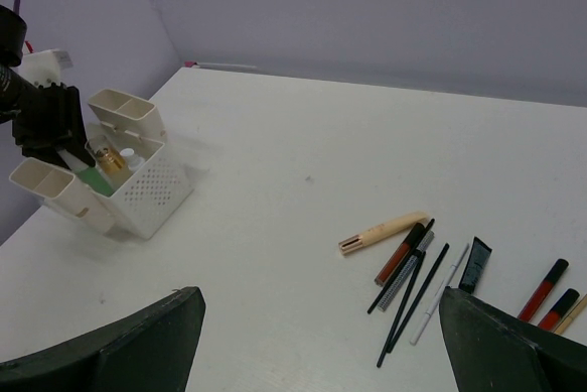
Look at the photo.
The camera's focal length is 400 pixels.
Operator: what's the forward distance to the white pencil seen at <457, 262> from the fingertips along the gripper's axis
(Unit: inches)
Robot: 8.6 in
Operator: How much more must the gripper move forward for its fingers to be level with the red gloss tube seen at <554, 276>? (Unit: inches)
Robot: 7.1 in
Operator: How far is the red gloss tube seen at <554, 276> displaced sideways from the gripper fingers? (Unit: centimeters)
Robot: 26.5 cm right
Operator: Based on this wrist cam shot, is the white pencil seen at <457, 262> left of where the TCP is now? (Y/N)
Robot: N
